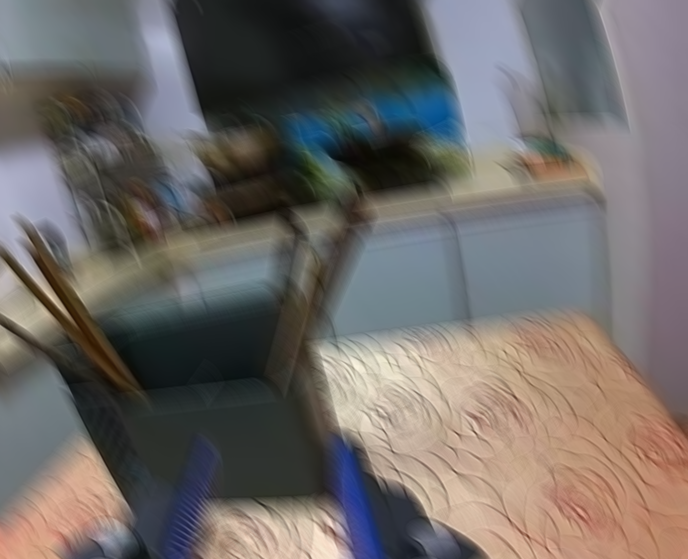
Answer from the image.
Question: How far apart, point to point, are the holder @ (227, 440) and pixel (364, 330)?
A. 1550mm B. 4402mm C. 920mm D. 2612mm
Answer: C.

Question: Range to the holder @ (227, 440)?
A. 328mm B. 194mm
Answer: A.

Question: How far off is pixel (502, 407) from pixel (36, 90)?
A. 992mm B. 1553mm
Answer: B.

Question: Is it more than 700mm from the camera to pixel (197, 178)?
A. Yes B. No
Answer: A.

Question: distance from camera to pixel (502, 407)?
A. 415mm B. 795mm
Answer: A.

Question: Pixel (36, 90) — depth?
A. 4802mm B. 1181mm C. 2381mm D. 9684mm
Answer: B.

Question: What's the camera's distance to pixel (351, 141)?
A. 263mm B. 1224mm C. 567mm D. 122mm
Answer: B.

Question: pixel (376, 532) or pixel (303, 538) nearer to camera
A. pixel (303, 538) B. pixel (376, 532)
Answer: B.

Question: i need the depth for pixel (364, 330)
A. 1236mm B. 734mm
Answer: A.

